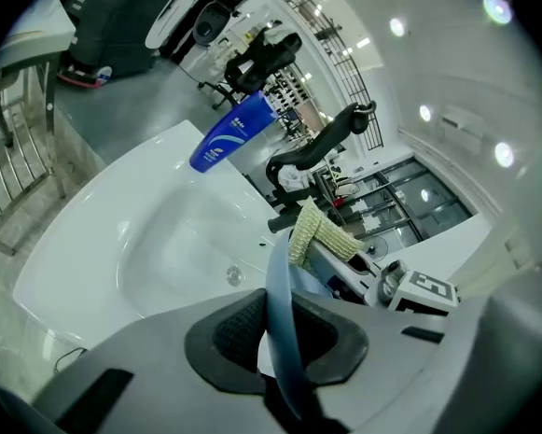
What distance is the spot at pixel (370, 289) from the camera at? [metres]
It's 0.135 m away.

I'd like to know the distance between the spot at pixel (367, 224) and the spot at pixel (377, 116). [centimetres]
They're about 402.6 cm apart.

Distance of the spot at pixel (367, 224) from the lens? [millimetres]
About 3851 mm from the camera.

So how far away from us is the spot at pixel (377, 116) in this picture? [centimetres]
It's roughly 382.9 cm from the lens.

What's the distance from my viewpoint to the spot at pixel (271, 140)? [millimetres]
I'd say 2591 mm.

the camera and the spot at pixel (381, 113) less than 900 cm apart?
yep

